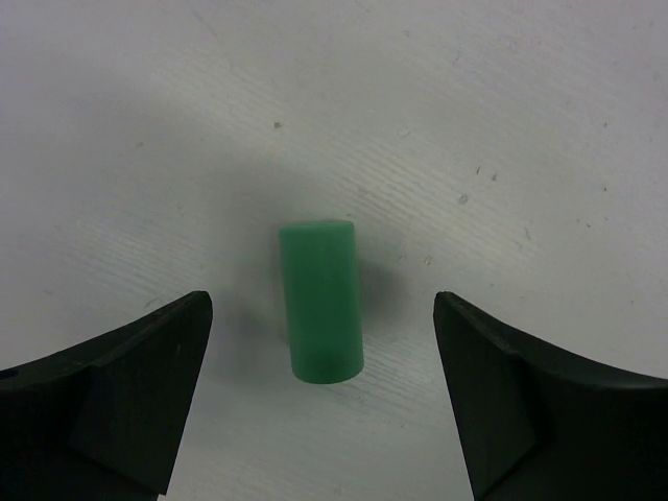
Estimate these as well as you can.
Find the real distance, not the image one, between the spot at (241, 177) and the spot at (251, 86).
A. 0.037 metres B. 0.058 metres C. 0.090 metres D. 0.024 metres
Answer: A
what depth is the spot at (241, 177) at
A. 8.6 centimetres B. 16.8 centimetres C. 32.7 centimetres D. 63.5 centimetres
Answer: B
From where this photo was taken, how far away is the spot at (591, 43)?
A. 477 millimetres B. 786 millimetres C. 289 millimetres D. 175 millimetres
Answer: D
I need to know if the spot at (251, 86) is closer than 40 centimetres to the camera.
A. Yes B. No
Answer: A
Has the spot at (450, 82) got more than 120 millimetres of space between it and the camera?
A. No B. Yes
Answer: B
